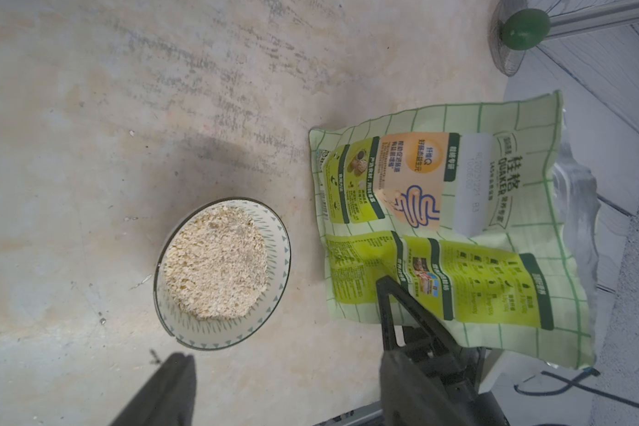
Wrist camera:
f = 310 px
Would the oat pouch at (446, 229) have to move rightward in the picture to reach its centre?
no
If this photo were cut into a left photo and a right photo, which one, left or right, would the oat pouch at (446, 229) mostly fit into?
right
